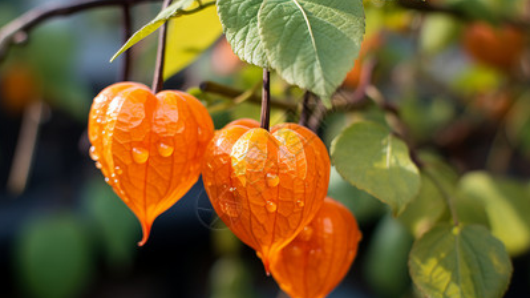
The camera's distance to the green leaf at (461, 272) is greater than its distance to the heart-shaped green leaf at (296, 29) by 4.3 centimetres.
The ripe orange husk at (148, 145) has a depth from the camera of 30.1 centimetres.
The depth of the stem attached to fruit at (164, 36) is 32.3 centimetres.
